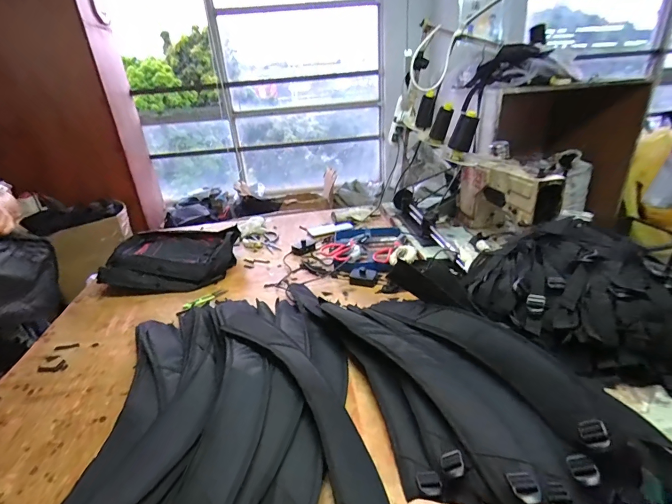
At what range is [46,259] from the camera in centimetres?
103.3

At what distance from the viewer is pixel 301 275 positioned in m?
1.045

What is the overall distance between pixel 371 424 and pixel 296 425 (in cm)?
14.2

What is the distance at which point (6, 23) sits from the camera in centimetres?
190.5

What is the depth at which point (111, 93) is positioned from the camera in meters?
2.368

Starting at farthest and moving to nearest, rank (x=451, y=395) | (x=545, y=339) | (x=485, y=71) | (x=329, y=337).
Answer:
(x=485, y=71) → (x=329, y=337) → (x=545, y=339) → (x=451, y=395)

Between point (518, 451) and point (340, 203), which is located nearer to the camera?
point (518, 451)

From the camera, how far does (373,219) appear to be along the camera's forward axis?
1.400 m

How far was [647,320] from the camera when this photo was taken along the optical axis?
1.953ft

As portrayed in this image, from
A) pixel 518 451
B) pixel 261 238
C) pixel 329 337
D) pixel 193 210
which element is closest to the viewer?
pixel 518 451

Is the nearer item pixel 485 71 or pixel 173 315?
pixel 173 315

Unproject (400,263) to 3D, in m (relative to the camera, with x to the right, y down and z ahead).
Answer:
(0.137, 0.024, 0.758)

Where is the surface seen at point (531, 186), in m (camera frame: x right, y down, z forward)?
(0.513, -0.171, 0.932)

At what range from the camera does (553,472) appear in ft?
1.536

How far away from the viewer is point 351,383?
67.2 cm

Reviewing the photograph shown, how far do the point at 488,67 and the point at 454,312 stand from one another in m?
1.685

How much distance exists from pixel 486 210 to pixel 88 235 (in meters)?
2.038

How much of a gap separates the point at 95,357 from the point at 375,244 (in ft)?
2.663

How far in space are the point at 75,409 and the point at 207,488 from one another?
39.6 centimetres

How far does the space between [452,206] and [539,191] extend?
1.462 feet

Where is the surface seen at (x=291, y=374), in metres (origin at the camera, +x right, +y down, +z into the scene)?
(-0.073, 0.198, 0.576)

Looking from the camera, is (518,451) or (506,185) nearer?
(518,451)

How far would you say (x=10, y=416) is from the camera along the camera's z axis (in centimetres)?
65.6
